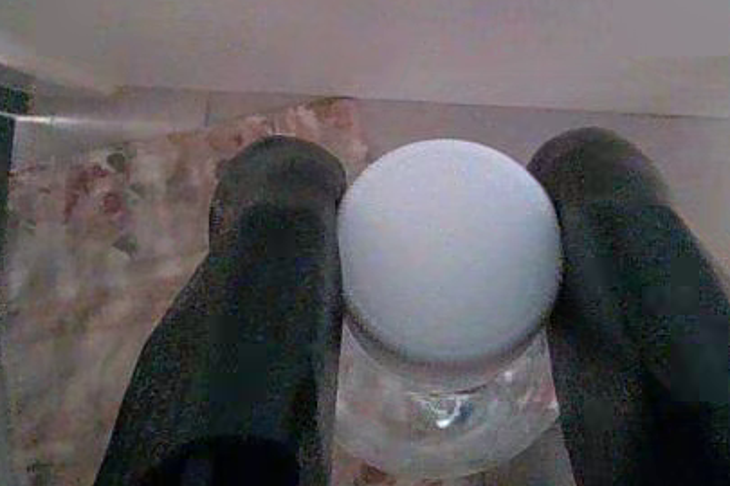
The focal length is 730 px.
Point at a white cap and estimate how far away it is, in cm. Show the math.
Position in the image: (447, 227)
Opposite edges: (449, 141), (449, 366)
Size in the image = 366 - 141 = 225 px
Physical size ~ 2.7 cm
Depth = focal length * physical size / size in the image = 730 * 2.7 / 225 = 8.8 cm
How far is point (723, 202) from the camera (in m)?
0.617
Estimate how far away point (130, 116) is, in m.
0.668
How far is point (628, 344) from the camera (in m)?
0.063
